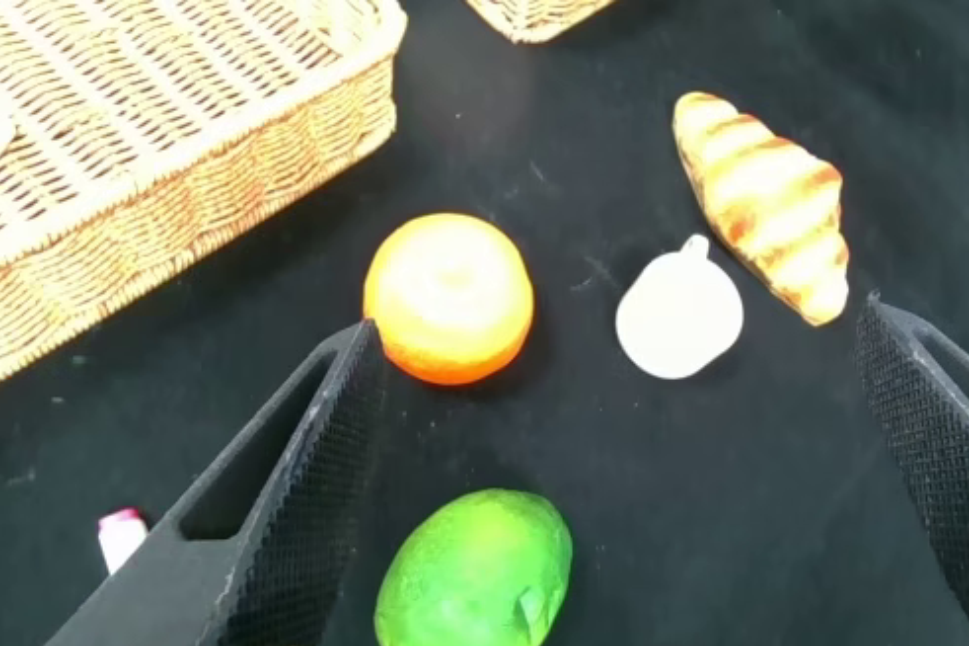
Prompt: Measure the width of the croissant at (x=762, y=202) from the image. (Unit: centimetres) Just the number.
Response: 6.7

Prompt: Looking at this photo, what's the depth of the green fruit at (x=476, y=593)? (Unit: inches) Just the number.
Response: 8.5

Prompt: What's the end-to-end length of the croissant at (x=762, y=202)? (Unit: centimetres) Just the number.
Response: 14.0

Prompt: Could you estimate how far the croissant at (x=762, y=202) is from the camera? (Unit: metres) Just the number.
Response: 0.342

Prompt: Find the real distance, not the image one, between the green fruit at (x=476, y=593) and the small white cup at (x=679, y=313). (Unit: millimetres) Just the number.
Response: 157

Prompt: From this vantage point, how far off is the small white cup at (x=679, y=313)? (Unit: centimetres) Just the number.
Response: 30.2

